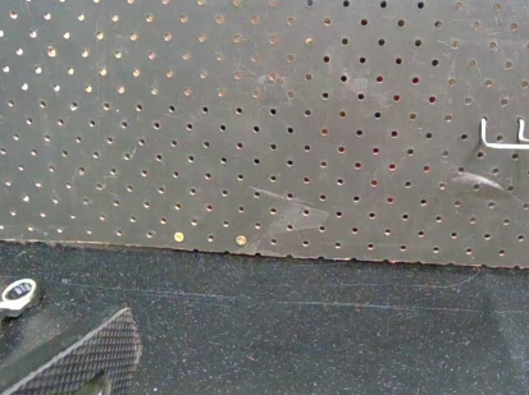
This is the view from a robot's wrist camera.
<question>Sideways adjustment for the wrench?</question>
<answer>It's 23.3 cm left.</answer>
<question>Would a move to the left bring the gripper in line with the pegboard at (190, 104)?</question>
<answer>Yes</answer>
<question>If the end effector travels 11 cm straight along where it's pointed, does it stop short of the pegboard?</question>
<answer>Yes</answer>
